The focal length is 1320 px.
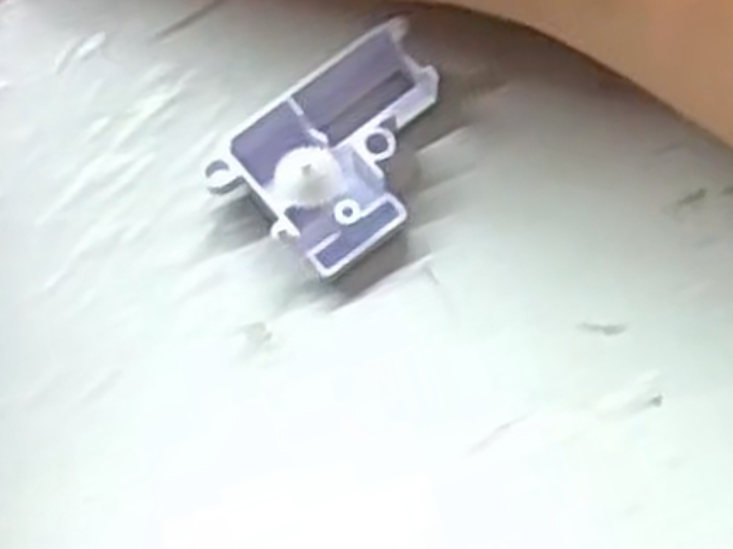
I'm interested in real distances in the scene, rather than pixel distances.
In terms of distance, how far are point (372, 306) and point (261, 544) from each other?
5.4cm

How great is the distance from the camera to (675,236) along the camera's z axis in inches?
10.99

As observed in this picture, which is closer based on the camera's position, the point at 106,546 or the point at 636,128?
the point at 106,546

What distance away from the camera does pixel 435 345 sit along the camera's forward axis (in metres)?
0.269

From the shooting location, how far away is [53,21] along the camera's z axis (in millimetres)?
296

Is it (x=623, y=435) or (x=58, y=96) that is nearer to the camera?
(x=623, y=435)

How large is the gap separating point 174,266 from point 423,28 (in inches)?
3.03

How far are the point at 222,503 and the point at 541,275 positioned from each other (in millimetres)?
81

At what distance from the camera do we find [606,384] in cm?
26.6

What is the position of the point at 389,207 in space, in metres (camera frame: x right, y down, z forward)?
(0.005, -0.014, 0.274)

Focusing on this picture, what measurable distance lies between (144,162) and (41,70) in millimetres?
33

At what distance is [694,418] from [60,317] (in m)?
0.129

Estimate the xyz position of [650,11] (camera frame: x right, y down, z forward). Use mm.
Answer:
(54, -50, 254)

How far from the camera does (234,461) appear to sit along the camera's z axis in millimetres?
258

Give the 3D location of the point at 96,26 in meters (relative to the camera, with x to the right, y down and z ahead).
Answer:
(-0.061, -0.056, 0.295)

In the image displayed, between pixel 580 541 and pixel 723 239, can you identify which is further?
pixel 723 239

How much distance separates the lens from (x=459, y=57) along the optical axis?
29.1 centimetres

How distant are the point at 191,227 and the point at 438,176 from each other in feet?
0.176

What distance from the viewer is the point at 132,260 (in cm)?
27.4

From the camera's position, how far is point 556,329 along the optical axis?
0.890 ft

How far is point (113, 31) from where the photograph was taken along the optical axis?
295mm
